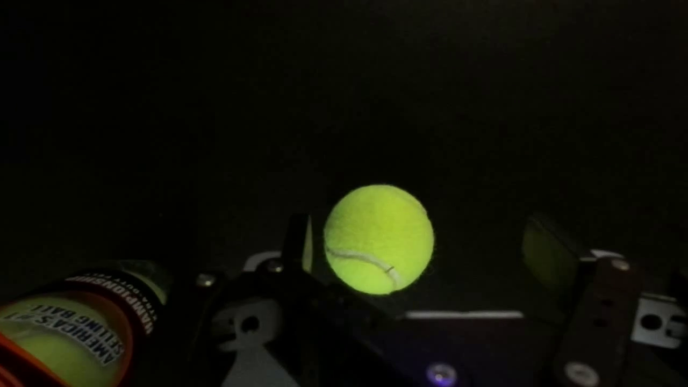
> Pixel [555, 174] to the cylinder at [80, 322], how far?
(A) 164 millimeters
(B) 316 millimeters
(B)
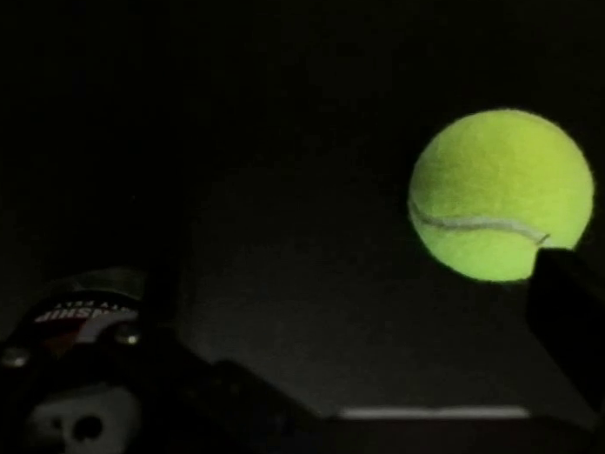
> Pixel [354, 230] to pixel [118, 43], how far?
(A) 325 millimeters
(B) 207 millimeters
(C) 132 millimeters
(C)
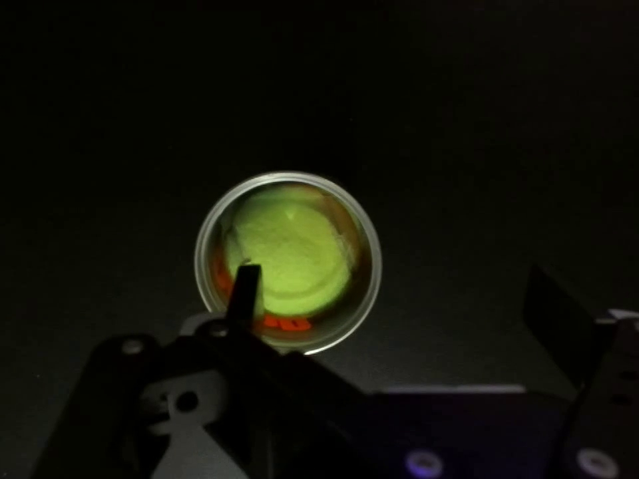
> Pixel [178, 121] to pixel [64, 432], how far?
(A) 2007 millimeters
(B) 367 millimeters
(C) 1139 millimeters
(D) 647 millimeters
(B)
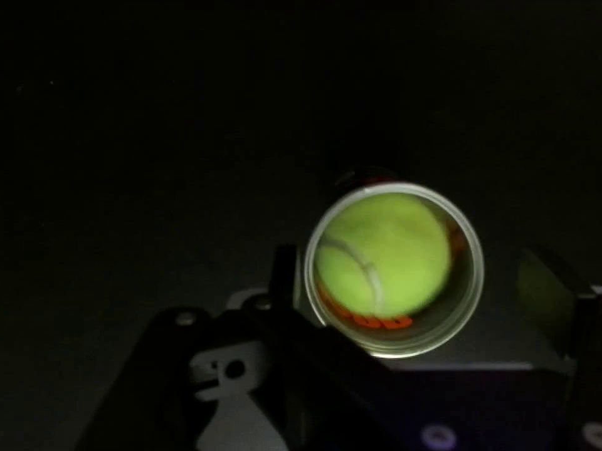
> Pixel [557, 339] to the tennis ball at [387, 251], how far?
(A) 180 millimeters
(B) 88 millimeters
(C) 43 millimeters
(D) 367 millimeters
(B)
